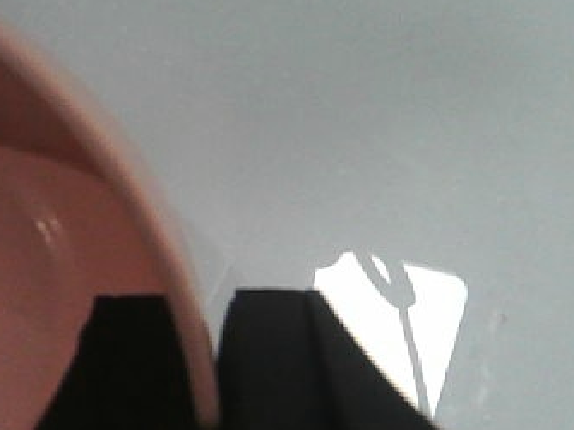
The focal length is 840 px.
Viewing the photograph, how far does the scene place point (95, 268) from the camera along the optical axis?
16.0cm

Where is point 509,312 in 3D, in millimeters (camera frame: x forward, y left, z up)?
(191, -47, -20)

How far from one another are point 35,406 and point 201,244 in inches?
1.88

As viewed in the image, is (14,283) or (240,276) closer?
(14,283)

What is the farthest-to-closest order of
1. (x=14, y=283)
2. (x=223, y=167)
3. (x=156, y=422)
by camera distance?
(x=223, y=167) → (x=14, y=283) → (x=156, y=422)

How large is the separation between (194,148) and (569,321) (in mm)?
88

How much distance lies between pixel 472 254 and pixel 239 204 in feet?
0.166

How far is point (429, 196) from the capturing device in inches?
7.25

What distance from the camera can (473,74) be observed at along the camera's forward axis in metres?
0.179

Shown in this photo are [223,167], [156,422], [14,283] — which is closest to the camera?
[156,422]

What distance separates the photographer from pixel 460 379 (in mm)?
194

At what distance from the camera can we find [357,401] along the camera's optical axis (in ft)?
0.290

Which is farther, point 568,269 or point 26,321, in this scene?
point 568,269

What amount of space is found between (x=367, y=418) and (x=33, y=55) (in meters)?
0.119

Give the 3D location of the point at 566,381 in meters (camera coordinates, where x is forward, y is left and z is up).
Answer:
(0.196, -0.059, -0.035)

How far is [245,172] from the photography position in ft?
0.589

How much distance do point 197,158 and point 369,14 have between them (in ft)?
0.153

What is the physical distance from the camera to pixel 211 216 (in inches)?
7.13

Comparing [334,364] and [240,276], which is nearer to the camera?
[334,364]

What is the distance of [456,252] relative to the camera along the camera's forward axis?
7.38 inches

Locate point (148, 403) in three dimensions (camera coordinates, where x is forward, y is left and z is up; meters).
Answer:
(0.089, 0.015, -0.020)

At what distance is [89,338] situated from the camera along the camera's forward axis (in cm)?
10.0
